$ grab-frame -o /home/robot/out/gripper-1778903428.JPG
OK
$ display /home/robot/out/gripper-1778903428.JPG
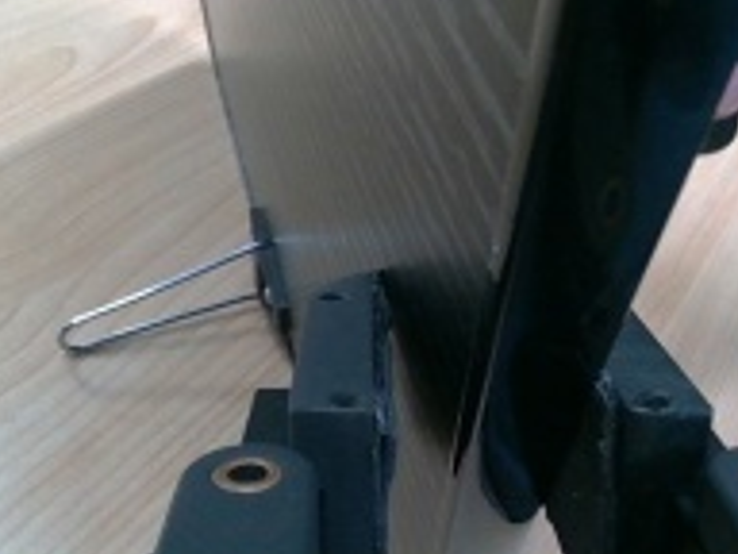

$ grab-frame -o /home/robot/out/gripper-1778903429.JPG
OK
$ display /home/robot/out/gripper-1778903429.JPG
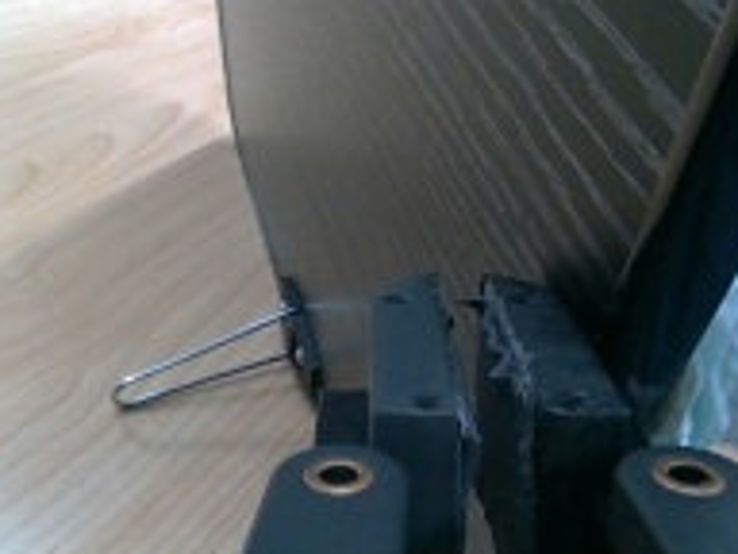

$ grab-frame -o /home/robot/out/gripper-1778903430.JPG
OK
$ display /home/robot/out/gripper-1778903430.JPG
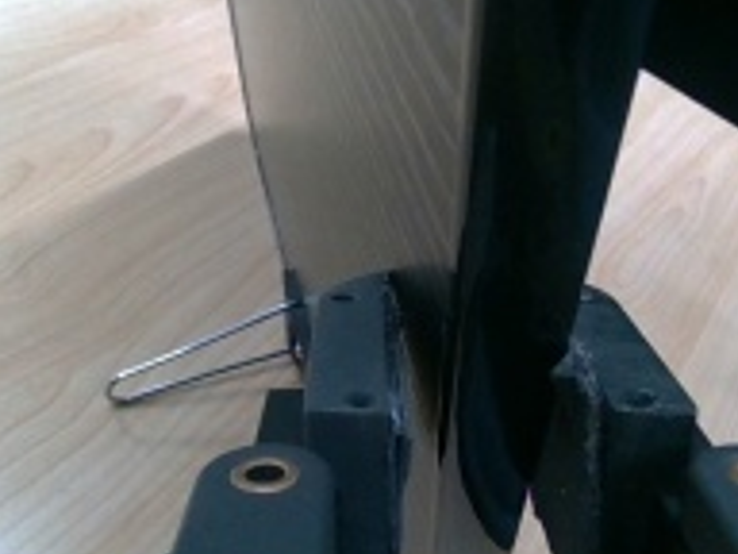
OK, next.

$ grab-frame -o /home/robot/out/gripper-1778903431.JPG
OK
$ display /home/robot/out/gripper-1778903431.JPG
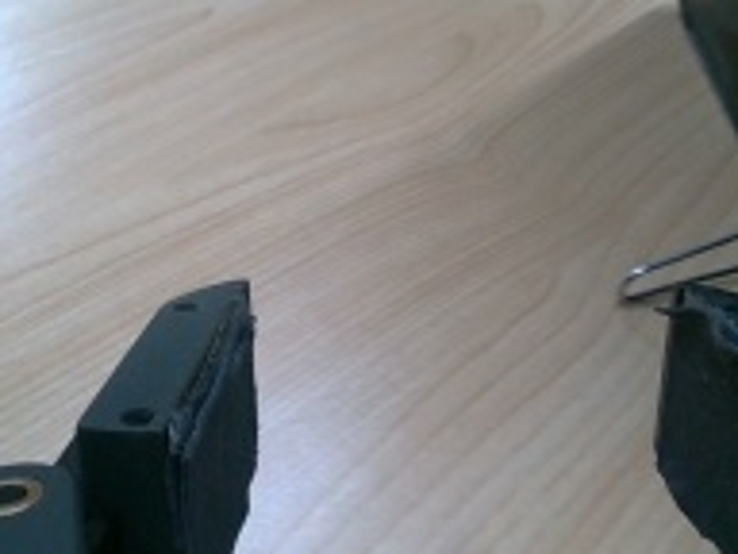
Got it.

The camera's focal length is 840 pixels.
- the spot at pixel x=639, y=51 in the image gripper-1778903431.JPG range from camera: 33.7 cm
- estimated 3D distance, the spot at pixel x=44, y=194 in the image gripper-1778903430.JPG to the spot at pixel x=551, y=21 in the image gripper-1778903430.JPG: 31.0 cm
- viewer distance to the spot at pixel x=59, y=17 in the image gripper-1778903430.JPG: 43.3 cm
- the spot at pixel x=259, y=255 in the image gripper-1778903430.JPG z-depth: 35.4 cm
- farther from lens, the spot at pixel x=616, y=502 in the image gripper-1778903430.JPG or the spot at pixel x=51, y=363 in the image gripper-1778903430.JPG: the spot at pixel x=51, y=363 in the image gripper-1778903430.JPG
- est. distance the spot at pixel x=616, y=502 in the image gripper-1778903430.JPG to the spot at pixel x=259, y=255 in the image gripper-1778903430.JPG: 28.5 cm
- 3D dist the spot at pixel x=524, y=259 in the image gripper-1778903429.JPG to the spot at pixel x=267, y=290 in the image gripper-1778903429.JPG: 24.4 cm
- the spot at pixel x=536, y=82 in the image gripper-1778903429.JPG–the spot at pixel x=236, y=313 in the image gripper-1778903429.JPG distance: 24.7 cm
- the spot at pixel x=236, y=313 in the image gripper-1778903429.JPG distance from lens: 33.5 cm
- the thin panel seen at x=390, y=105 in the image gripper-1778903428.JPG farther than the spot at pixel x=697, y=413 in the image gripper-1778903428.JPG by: 2.8 cm
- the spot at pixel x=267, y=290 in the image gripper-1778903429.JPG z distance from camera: 35.1 cm
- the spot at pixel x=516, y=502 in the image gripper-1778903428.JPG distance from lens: 9.6 cm
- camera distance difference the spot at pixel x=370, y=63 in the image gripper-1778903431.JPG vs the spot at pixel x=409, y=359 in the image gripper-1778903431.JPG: 7.7 cm
